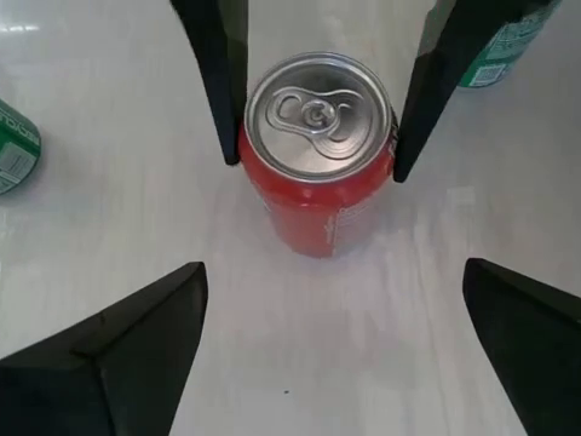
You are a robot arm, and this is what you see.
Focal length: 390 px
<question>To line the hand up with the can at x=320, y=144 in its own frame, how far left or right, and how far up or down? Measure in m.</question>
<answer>left 0.003 m; up 0.030 m</answer>
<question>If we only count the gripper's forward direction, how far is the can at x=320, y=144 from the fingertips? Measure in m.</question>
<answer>~0.048 m</answer>
